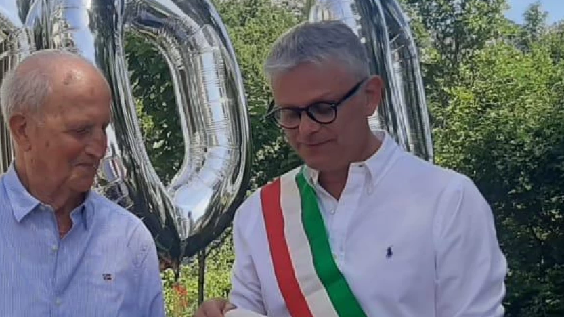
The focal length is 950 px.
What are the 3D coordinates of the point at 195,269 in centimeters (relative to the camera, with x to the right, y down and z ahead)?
(-89, 114, 969)

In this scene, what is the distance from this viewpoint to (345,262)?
1.85 meters

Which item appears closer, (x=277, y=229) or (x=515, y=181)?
(x=277, y=229)

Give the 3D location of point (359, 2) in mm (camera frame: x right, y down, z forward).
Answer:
(211, -432, 2728)

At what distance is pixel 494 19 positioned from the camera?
73.7ft

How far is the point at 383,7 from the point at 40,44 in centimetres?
100

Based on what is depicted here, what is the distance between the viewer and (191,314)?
6.67 feet

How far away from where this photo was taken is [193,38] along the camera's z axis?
280cm

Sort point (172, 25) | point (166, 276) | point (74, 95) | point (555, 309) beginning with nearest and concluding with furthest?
point (74, 95), point (172, 25), point (166, 276), point (555, 309)

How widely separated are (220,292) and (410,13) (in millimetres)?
12358

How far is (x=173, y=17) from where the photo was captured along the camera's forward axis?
2.78 meters

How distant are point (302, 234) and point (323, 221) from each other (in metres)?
0.05

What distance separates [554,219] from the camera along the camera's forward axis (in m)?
7.39

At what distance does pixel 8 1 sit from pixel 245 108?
751 millimetres

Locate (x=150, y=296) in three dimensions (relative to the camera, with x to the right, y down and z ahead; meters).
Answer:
(-0.28, 0.29, 1.99)

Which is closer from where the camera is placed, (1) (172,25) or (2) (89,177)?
(2) (89,177)

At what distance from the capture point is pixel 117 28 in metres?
2.62

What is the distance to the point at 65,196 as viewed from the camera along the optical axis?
1.87 meters

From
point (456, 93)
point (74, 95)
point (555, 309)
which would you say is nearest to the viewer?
point (74, 95)

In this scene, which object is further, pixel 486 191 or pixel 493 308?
pixel 486 191

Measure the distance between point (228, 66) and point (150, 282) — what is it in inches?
39.0

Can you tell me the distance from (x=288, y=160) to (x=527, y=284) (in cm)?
212

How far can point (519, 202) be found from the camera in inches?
297
